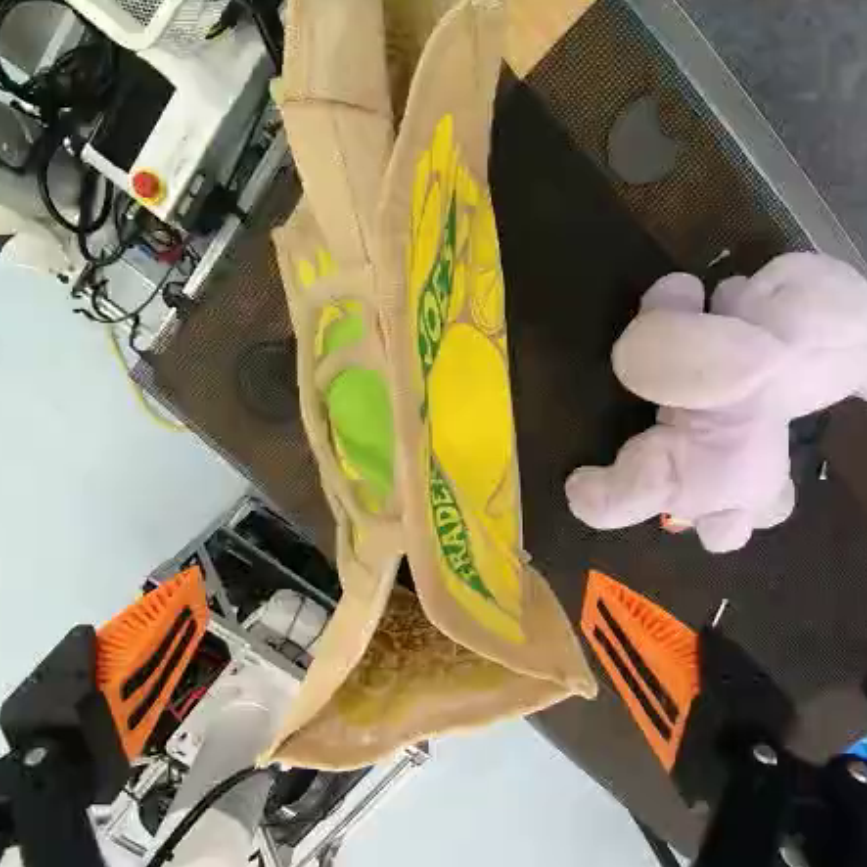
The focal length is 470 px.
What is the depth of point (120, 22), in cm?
36.5
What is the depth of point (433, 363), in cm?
36.1
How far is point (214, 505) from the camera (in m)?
1.257
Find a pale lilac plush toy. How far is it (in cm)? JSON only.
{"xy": [797, 337], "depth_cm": 33.9}
